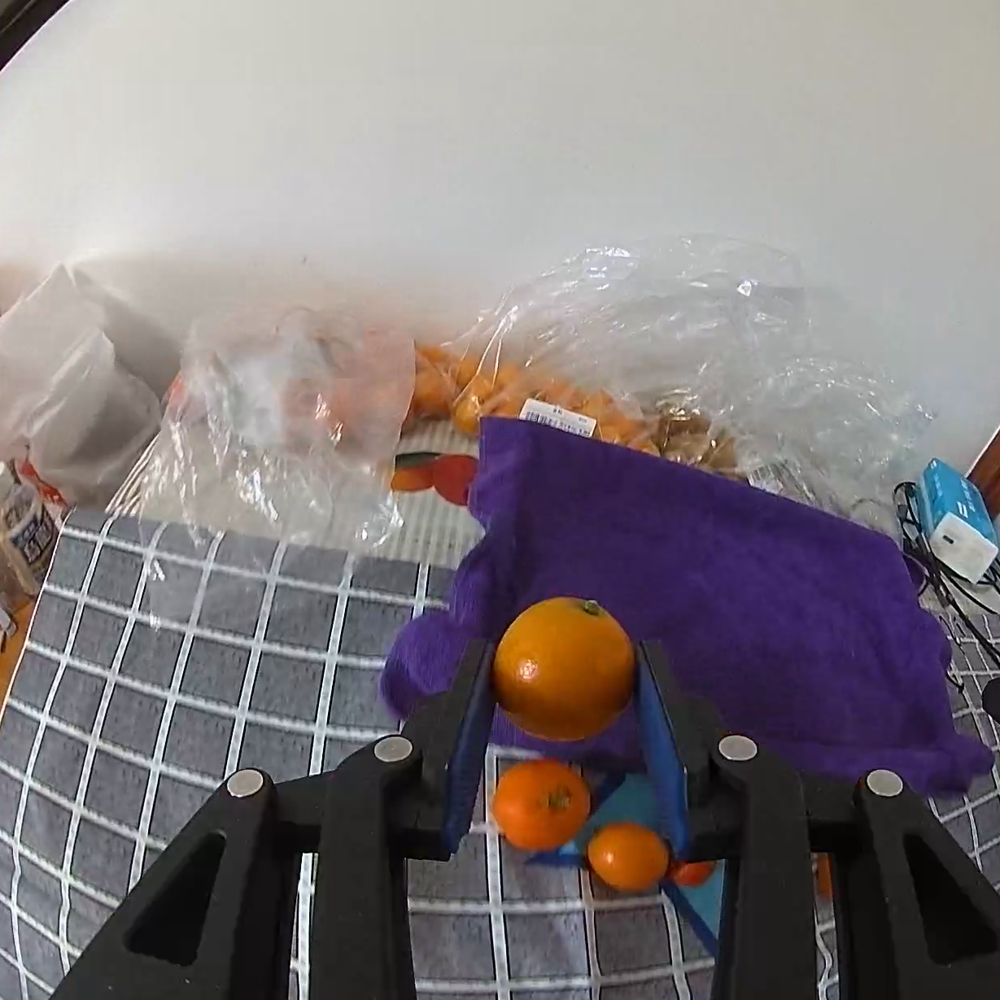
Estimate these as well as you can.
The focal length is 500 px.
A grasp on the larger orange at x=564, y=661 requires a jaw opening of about 3 cm.
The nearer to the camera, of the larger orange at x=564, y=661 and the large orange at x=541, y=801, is the larger orange.
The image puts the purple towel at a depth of 33 cm.
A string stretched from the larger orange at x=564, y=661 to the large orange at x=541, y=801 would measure 12 cm.
